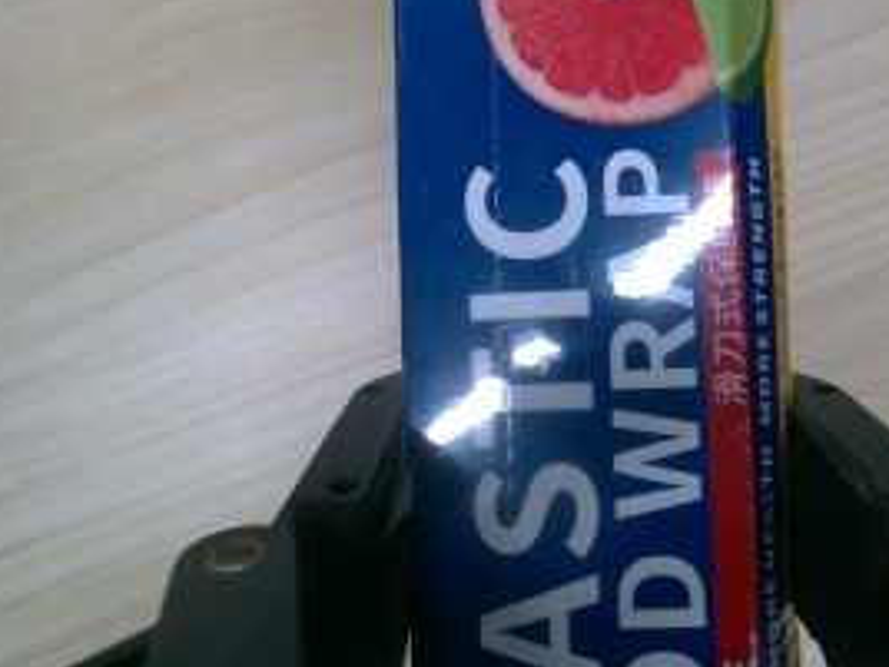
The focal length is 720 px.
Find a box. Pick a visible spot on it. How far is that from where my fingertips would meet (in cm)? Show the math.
Where the fingertips would meet: at (582, 426), depth ≈ 11.4 cm
Box: at (592, 204), depth ≈ 7.8 cm
Ahead = object depth - fingertip depth = 7.8 - 11.4 = -3.6 cm
Right of the fingertips ≈ -0.2 cm
Down from the fingertips ≈ -2.6 cm
Straight-line distance = √(ahead² + right² + down²) = √((-3.6)² + (-0.2)² + (-2.6)²) = 4.4 cm
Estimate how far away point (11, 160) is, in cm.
17.7
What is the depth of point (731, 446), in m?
0.076
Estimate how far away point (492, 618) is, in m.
0.076
